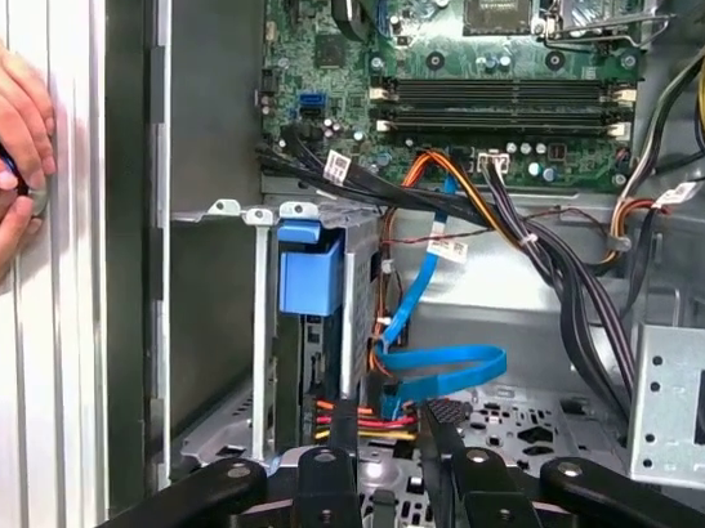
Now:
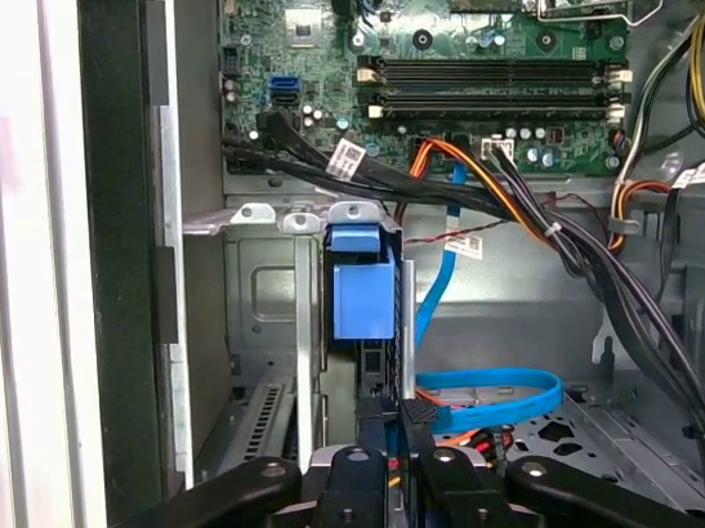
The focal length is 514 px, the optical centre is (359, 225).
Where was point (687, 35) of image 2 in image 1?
[702, 54]
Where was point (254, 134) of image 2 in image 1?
[282, 142]
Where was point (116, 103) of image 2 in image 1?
[125, 121]
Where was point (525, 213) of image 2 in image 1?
[502, 222]
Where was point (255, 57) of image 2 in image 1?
[290, 77]
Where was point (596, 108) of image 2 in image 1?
[595, 127]
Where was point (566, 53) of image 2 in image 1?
[575, 73]
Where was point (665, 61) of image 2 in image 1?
[677, 80]
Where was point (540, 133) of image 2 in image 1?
[541, 149]
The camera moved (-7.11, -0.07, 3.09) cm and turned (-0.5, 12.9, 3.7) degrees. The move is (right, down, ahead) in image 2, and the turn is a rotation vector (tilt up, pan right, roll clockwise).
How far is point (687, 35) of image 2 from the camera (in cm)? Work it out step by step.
Match in image 1: (702, 54)
Lens distortion: small
Corrected for the turn = (702, 54) rotated by (0.5, -12.9, -3.7) degrees = (545, 52)
Disparity in x = 545 − 687 = -142 px
Pixels from centre = 545 − 359 = 186 px
Depth = (focal length × move right − pixels from centre × move ahead) ÷ disparity = (514 × (-7.11) − 186 × 3.09) ÷ (-142) = (-3654.54 − 574.74) ÷ (-142) = -4229.28 ÷ (-142) = 29.8 cm
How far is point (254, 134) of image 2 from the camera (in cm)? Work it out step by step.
Match in image 1: (282, 142)
Lens distortion: small
Corrected for the turn = (282, 142) rotated by (0.5, -12.9, -3.7) degrees = (151, 141)
Disparity in x = 151 − 254 = -103 px
Pixels from centre = 151 − 359 = -208 px
Depth = (focal length × move right − pixels from centre × move ahead) ÷ disparity = (514 × (-7.11) − (-208) × 3.09) ÷ (-103) = (-3654.54 − (-642.72)) ÷ (-103) = -3011.82 ÷ (-103) = 29.2 cm
